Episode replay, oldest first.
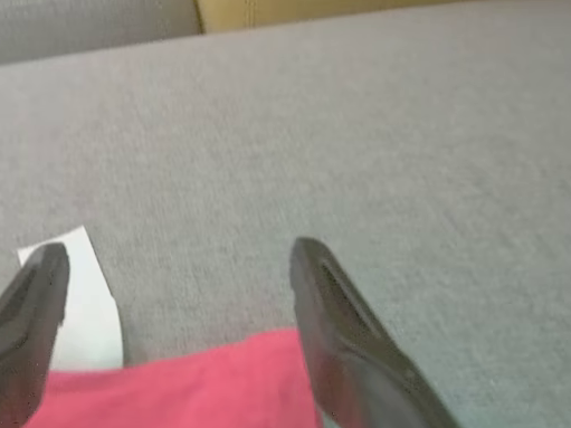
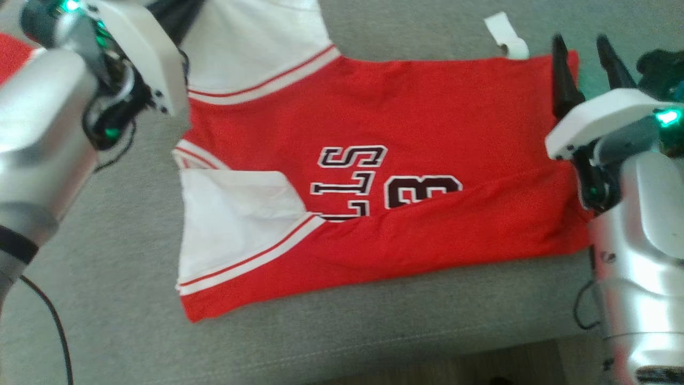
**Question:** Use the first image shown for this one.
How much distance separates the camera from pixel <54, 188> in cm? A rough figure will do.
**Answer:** About 21 centimetres

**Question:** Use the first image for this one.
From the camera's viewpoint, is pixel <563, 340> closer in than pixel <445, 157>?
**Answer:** Yep

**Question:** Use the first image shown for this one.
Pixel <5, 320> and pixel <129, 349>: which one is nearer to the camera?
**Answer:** Pixel <5, 320>

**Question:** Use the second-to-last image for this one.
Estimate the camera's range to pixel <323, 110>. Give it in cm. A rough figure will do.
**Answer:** About 26 centimetres

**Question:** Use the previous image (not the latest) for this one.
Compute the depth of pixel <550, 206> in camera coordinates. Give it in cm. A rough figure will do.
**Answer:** About 22 centimetres

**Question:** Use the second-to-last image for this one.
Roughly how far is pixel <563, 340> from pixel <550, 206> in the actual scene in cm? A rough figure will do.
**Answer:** About 6 centimetres

